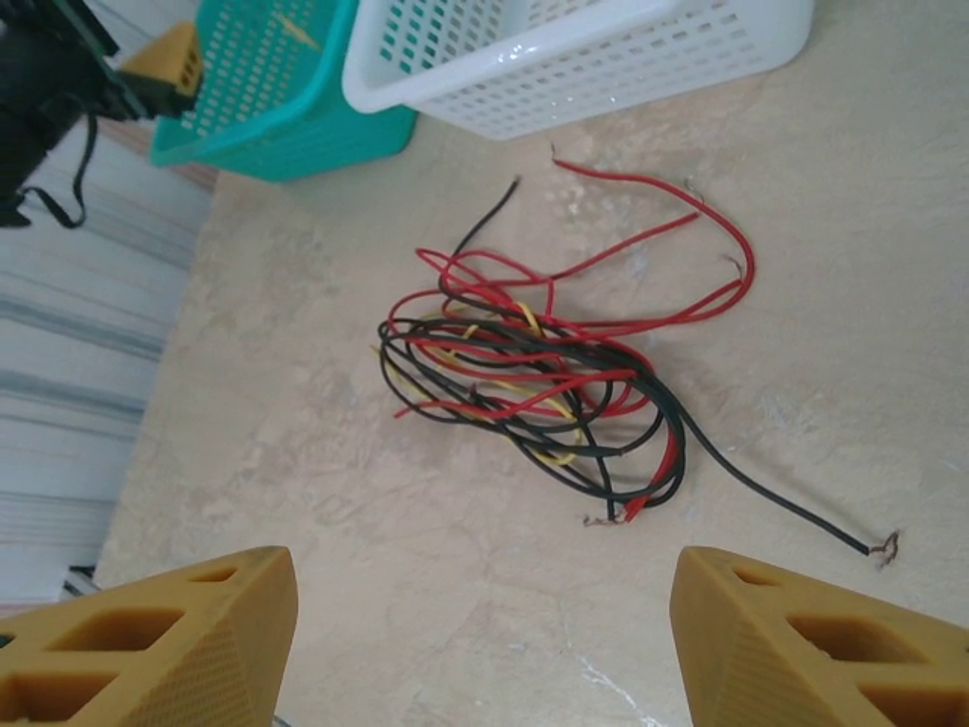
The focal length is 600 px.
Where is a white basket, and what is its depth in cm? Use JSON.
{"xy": [506, 68], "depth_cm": 27.2}
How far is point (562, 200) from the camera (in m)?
0.361
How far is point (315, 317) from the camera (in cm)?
48.7
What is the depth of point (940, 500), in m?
0.214
